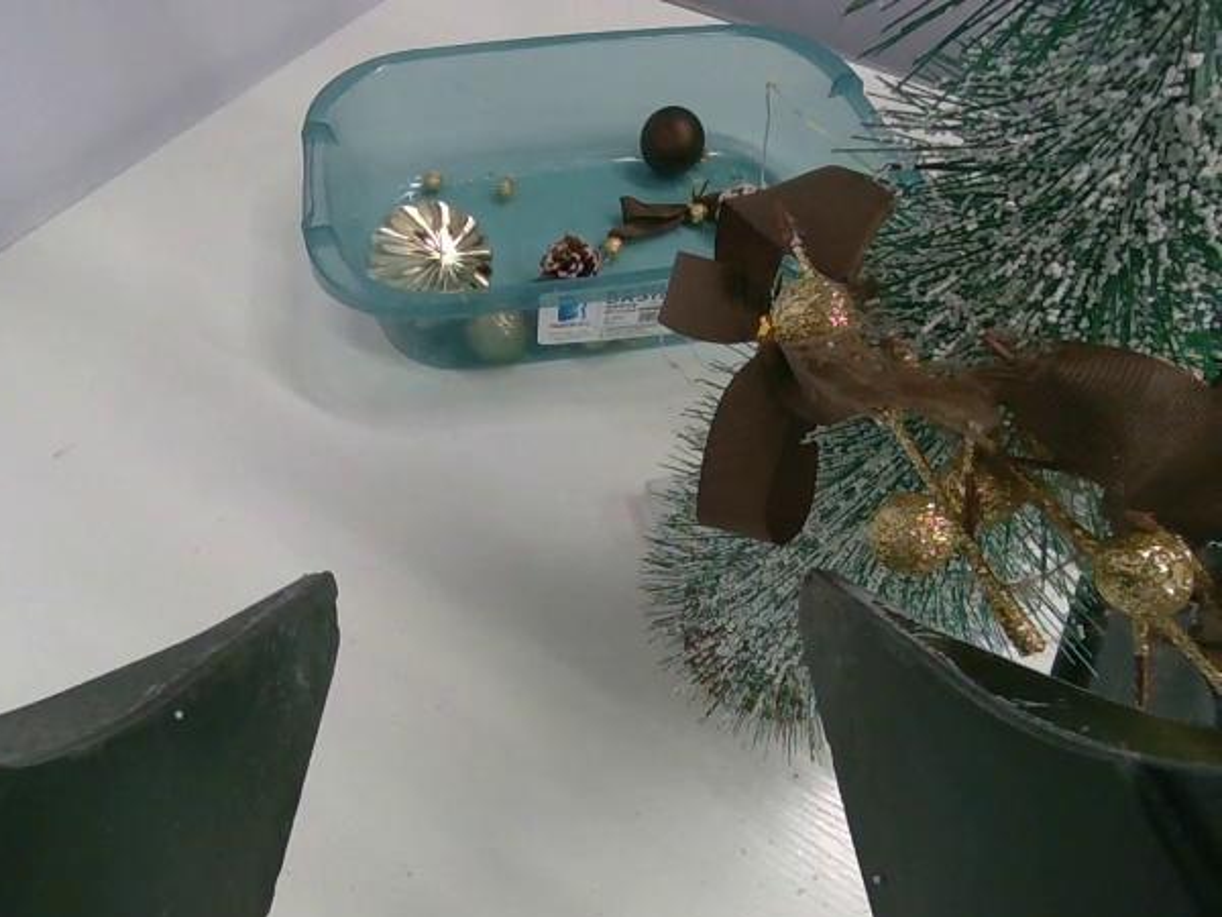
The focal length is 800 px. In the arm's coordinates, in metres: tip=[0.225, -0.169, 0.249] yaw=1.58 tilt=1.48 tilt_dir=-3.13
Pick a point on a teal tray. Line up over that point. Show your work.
Teal tray: at (337, 227)
Going straight down, the gripper lands at: (577, 843)
Offset right in the image ≈ -0.139 m
Offset up in the image ≈ 0.324 m
Image right, in the arm's axes = (cos(yaw), sin(yaw)) = (cos(1.58), sin(1.58)) = (-0.009, 1.000)
Image up, in the arm's axes = (-sin(yaw), cos(yaw)) = (-1.000, -0.009)
Move = offset right · image right + offset up · image up = -0.139 · (-0.009, 1.000) + 0.324 · (-1.000, -0.009) = (-0.323, -0.142) m
New position = tip + move = (0.225, -0.169) + (-0.323, -0.142) = (-0.098, -0.311) m
Length of the move = √((-0.323)² + (-0.142)²) = 0.353 m
Lined up already (within 0.02 m)? 0.353 ≥ 0.02, so no
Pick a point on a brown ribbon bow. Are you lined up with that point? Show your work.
Brown ribbon bow: at (785, 347)
Going straight down, the gripper lands at: (577, 843)
Offset right in the image ≈ 0.039 m
Offset up in the image ≈ 0.032 m
Image right, in the arm's axes = (cos(yaw), sin(yaw)) = (cos(1.58), sin(1.58)) = (-0.009, 1.000)
Image up, in the arm's axes = (-sin(yaw), cos(yaw)) = (-1.000, -0.009)
Move = offset right · image right + offset up · image up = 0.039 · (-0.009, 1.000) + 0.032 · (-1.000, -0.009) = (-0.032, 0.039) m
New position = tip + move = (0.225, -0.169) + (-0.032, 0.039) = (0.193, -0.130) m
Length of the move = √((-0.032)² + 0.039²) = 0.050 m
Lined up (within 0.02 m)? 0.050 ≥ 0.02, so no
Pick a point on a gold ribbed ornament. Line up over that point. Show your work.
Gold ribbed ornament: at (430, 245)
Going straight down, the gripper lands at: (577, 843)
Offset right in the image ≈ -0.083 m
Offset up in the image ≈ 0.316 m
Image right, in the arm's axes = (cos(yaw), sin(yaw)) = (cos(1.58), sin(1.58)) = (-0.009, 1.000)
Image up, in the arm's axes = (-sin(yaw), cos(yaw)) = (-1.000, -0.009)
Move = offset right · image right + offset up · image up = -0.083 · (-0.009, 1.000) + 0.316 · (-1.000, -0.009) = (-0.315, -0.086) m
New position = tip + move = (0.225, -0.169) + (-0.315, -0.086) = (-0.090, -0.255) m
Length of the move = √((-0.315)² + (-0.086)²) = 0.327 m
Lined up already (within 0.02 m)? 0.327 ≥ 0.02, so no
